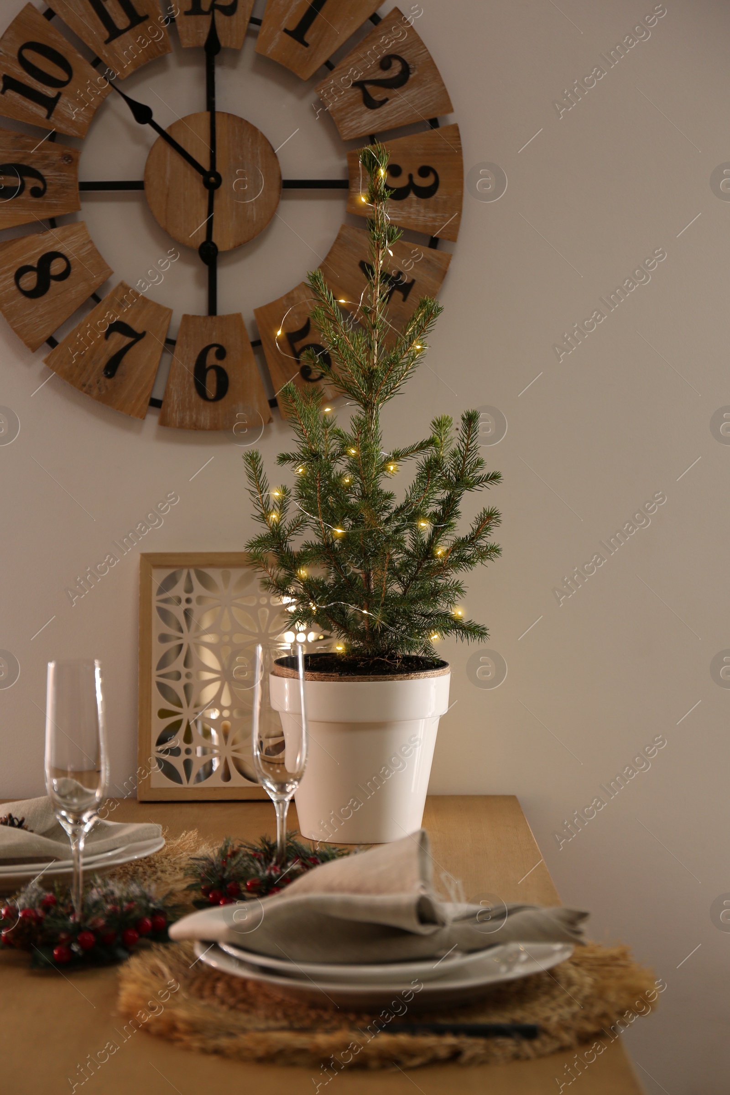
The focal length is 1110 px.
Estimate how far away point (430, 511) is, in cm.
127.2
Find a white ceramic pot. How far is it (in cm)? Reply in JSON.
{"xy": [365, 751], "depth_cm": 117.5}
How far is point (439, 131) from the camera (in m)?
1.411
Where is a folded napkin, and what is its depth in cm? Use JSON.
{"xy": [373, 915], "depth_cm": 80.5}
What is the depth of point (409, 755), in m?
1.192
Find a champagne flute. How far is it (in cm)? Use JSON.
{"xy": [75, 753], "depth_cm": 91.8}
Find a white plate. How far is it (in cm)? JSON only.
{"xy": [388, 993], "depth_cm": 77.4}
